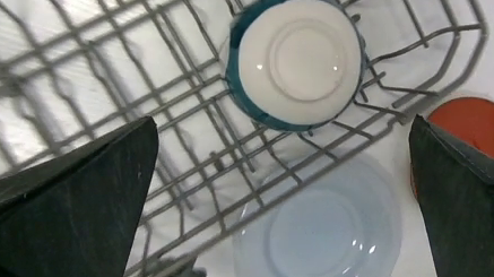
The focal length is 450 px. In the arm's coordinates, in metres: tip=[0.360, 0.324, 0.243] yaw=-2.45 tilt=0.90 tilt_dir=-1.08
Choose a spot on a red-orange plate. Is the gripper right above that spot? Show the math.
Red-orange plate: pixel (475, 133)
Going straight down, the gripper lands at: (232, 98)
Offset right in the picture ≈ 0.234 m
Offset up in the picture ≈ -0.039 m
Picture right, in the arm's axes = (cos(yaw), sin(yaw)) = (cos(-2.45), sin(-2.45)) = (-0.770, -0.638)
Picture up, in the arm's axes = (-sin(yaw), cos(yaw)) = (0.638, -0.770)
Move = offset right · picture right + offset up · picture up = 0.234 · (-0.770, -0.638) + (-0.039) · (0.638, -0.770) = (-0.205, -0.119) m
Target = tip + move = (0.360, 0.324) + (-0.205, -0.119) = (0.155, 0.205) m
Length of the move = √((-0.205)² + (-0.119)²) = 0.237 m
Lined up (within 0.02 m)? 0.237 ≥ 0.02, so no
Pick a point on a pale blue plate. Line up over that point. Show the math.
Pale blue plate: pixel (322, 241)
Going straight down, the gripper lands at: (232, 98)
Offset right in the picture ≈ 0.082 m
Offset up in the picture ≈ -0.129 m
Picture right, in the arm's axes = (cos(yaw), sin(yaw)) = (cos(-2.45), sin(-2.45)) = (-0.770, -0.638)
Picture up, in the arm's axes = (-sin(yaw), cos(yaw)) = (0.638, -0.770)
Move = offset right · picture right + offset up · picture up = 0.082 · (-0.770, -0.638) + (-0.129) · (0.638, -0.770) = (-0.145, 0.047) m
Target = tip + move = (0.360, 0.324) + (-0.145, 0.047) = (0.215, 0.371) m
Length of the move = √((-0.145)² + 0.047²) = 0.152 m
Lined up before the move (within 0.02 m)? 0.152 ≥ 0.02, so no
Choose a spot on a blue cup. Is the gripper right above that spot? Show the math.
Blue cup: pixel (294, 60)
Going straight down, the gripper lands at: (232, 98)
Offset right in the picture ≈ 0.040 m
Offset up in the picture ≈ 0.028 m
Picture right, in the arm's axes = (cos(yaw), sin(yaw)) = (cos(-2.45), sin(-2.45)) = (-0.770, -0.638)
Picture up, in the arm's axes = (-sin(yaw), cos(yaw)) = (0.638, -0.770)
Move = offset right · picture right + offset up · picture up = 0.040 · (-0.770, -0.638) + 0.028 · (0.638, -0.770) = (-0.013, -0.047) m
Target = tip + move = (0.360, 0.324) + (-0.013, -0.047) = (0.347, 0.277) m
Length of the move = √((-0.013)² + (-0.047)²) = 0.049 m
Lined up (within 0.02 m)? 0.049 ≥ 0.02, so no
